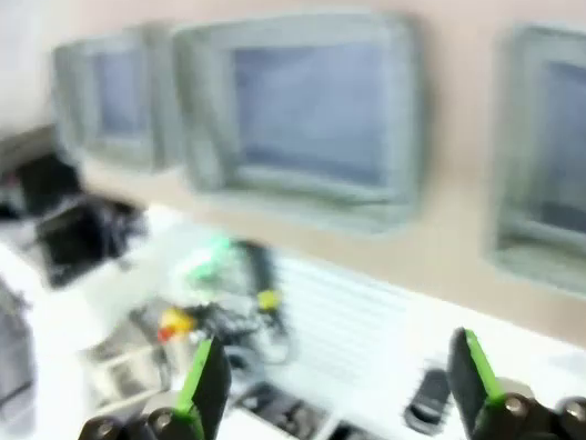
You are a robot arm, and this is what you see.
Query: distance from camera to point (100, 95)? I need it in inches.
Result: Depth: 27.1 inches.
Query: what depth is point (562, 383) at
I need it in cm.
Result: Looks like 48.2 centimeters.
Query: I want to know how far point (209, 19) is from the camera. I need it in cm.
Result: About 49.5 centimeters from the camera.
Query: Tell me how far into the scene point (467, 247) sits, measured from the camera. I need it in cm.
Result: The depth is 42.7 centimeters.
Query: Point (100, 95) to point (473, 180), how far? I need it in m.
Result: My estimate is 0.652 meters.
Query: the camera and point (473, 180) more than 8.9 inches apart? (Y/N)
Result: Y
